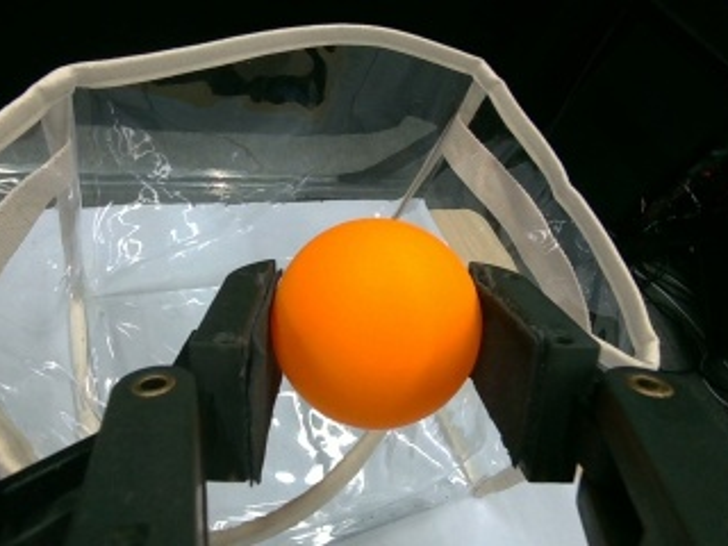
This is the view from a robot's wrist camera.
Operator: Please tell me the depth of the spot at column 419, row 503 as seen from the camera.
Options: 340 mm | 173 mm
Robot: 340 mm
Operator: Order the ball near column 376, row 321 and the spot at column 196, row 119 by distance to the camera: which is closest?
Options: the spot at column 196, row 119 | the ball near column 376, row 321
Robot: the ball near column 376, row 321
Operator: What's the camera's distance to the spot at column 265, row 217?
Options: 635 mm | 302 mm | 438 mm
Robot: 438 mm
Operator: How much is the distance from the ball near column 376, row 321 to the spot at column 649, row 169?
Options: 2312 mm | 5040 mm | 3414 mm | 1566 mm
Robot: 1566 mm
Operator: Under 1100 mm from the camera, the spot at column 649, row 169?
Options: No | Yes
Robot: No
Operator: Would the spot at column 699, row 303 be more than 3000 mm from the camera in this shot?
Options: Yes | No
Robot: No
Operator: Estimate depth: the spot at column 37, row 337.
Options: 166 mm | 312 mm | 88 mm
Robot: 312 mm
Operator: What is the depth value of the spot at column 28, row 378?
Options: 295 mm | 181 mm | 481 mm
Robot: 295 mm
